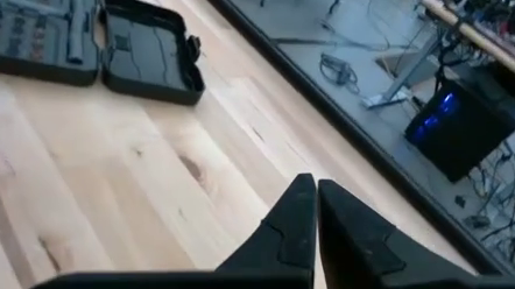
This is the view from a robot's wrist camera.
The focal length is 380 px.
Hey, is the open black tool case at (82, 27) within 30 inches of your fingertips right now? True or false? true
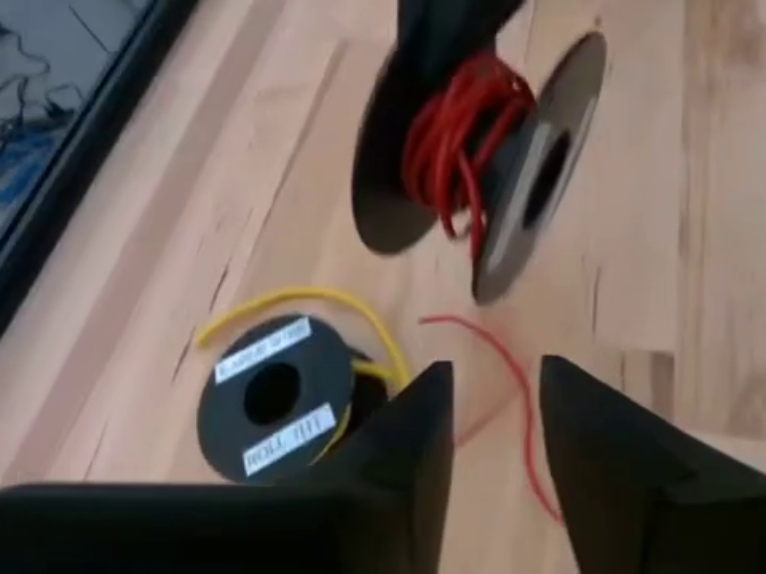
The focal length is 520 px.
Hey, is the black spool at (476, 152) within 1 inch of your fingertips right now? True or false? false
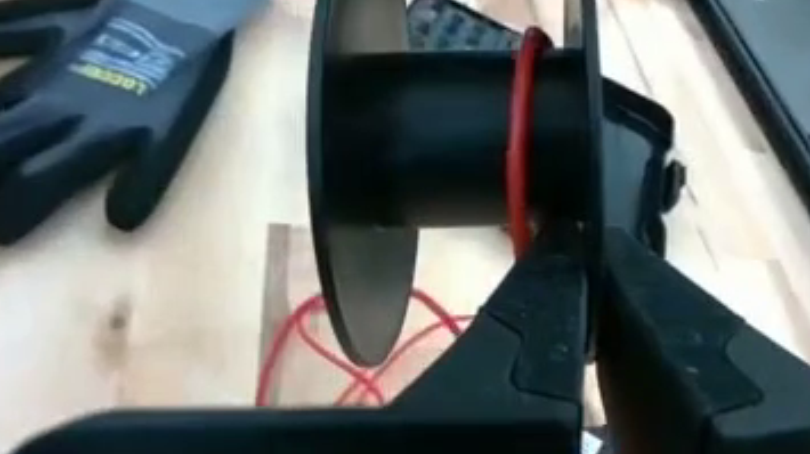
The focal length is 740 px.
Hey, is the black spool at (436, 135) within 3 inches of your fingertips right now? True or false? true
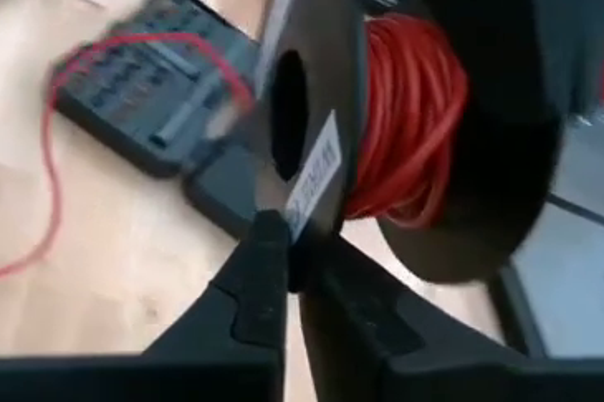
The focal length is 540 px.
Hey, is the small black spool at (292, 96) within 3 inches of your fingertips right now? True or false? true
